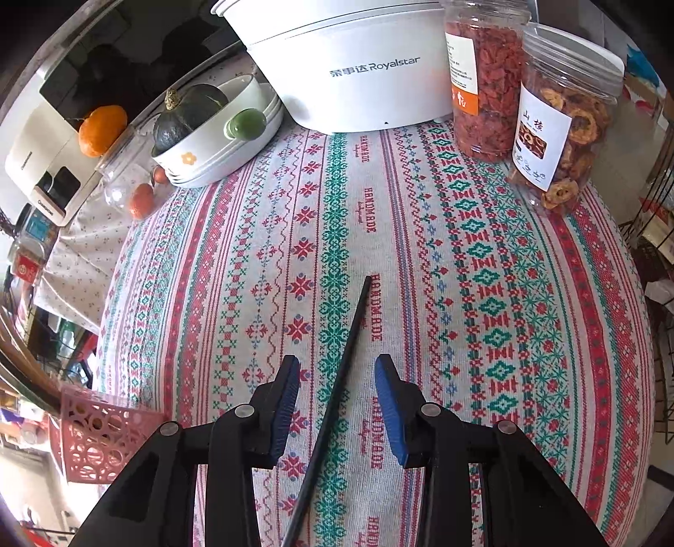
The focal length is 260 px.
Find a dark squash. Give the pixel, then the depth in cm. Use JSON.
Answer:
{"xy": [190, 110], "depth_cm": 18.2}

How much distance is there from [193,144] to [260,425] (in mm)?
245

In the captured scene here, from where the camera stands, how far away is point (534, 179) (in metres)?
0.11

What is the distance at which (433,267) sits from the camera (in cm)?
14.2

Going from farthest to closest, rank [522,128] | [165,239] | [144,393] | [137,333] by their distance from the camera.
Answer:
[165,239] > [137,333] > [144,393] > [522,128]

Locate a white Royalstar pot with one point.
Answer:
(358, 63)

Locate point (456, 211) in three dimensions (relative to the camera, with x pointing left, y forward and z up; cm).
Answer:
(-7.6, 15.0, 5.5)

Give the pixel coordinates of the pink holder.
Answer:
[97, 438]

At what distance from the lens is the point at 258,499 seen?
4.71 inches

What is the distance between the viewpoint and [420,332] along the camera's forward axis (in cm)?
13.2

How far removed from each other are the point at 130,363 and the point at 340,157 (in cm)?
28.9

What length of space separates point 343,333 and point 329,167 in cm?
14.0

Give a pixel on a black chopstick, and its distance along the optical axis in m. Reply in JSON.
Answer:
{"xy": [337, 379], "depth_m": 0.134}

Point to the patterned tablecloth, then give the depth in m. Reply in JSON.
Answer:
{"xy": [485, 295], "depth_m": 0.127}

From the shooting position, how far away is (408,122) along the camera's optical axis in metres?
0.17

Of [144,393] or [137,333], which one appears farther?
[137,333]

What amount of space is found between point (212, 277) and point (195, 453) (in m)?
0.16

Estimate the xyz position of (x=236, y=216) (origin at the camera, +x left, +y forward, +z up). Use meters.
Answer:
(0.092, 0.214, 0.072)

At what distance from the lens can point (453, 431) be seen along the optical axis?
66 mm

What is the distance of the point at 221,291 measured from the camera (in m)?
0.19

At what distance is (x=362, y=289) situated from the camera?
0.493ft

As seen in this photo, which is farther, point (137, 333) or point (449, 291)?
point (137, 333)
